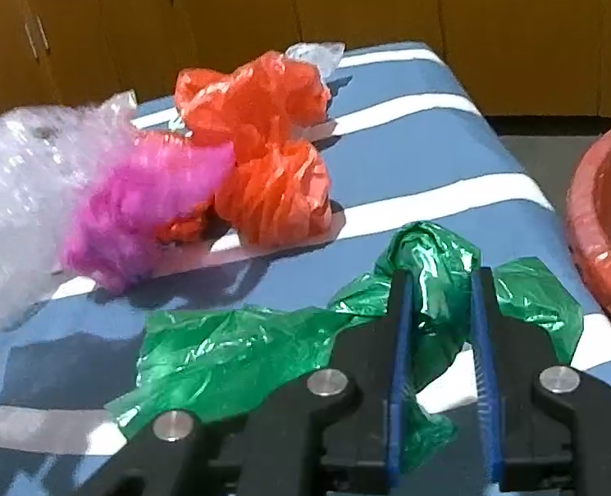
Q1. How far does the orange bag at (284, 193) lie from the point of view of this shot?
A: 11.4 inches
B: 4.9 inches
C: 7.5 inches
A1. A

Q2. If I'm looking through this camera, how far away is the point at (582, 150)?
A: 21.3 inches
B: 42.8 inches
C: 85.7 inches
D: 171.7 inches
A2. B

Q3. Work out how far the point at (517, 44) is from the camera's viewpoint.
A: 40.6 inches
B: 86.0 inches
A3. A

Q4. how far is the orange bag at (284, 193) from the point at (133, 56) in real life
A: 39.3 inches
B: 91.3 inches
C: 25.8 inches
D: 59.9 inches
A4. D

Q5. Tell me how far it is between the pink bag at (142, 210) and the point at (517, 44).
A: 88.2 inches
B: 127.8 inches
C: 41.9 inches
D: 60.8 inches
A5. C

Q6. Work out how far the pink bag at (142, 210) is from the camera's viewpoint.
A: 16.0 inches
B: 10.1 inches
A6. B

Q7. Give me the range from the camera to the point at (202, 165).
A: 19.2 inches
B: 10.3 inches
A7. B

